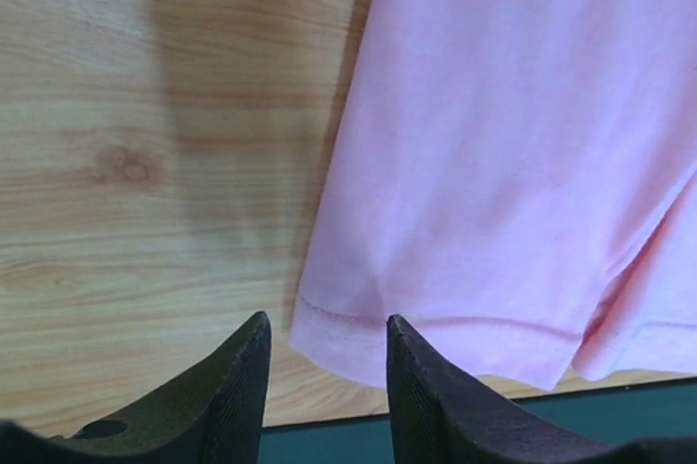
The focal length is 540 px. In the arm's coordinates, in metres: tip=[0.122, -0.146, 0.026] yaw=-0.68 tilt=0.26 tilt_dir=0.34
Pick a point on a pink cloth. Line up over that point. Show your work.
Pink cloth: at (545, 190)
Spot straight below the gripper: (319, 288)
Offset right in the image ≈ 0.066 m
Offset up in the image ≈ 0.029 m
Image right, in the arm's axes = (cos(yaw), sin(yaw)) = (cos(-0.68), sin(-0.68)) = (0.778, -0.629)
Image up, in the arm's axes = (-sin(yaw), cos(yaw)) = (0.629, 0.778)
Move = offset right * image right + offset up * image up = 0.066 * (0.778, -0.629) + 0.029 * (0.629, 0.778) = (0.070, -0.019) m
Target = tip + move = (0.122, -0.146) + (0.070, -0.019) = (0.192, -0.165) m
Length of the move = sqrt(0.070^2 + (-0.019)^2) = 0.073 m
Lined up before the move (within 0.02 m)? 0.073 >= 0.02, so no
